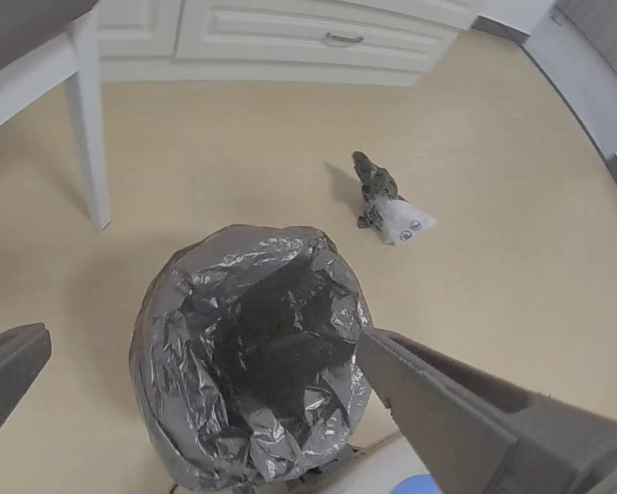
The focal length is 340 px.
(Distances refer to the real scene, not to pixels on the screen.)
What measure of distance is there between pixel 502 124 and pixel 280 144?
1054 mm

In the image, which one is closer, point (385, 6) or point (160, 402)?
point (160, 402)

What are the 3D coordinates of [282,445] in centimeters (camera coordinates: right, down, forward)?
(-1.3, 17.0, 28.5)

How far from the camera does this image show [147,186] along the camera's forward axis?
55.6 cm

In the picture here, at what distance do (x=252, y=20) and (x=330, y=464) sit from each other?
2.347 feet

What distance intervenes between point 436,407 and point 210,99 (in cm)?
75.8

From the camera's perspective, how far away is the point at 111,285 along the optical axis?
0.475m

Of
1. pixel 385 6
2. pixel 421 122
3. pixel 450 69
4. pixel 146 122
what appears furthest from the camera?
pixel 450 69

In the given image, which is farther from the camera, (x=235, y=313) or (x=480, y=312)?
(x=480, y=312)

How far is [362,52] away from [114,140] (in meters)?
0.654

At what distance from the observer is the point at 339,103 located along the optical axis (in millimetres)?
880

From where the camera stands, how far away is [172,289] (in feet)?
0.933

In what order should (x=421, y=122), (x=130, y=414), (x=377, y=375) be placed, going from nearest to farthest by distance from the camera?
1. (x=377, y=375)
2. (x=130, y=414)
3. (x=421, y=122)

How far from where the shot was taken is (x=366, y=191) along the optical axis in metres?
0.714

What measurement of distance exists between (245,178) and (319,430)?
0.481m

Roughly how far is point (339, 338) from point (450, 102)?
1112 millimetres

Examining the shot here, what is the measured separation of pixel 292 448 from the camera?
0.288 metres

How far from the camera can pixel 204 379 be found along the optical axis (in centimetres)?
28.8

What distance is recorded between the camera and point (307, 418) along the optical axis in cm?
32.7

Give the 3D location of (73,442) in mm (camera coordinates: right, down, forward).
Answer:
(-296, 295, 380)

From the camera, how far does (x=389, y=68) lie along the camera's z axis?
36.54 inches

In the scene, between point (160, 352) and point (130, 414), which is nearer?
point (160, 352)

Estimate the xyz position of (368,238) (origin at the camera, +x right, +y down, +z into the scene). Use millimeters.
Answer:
(127, -16, 742)
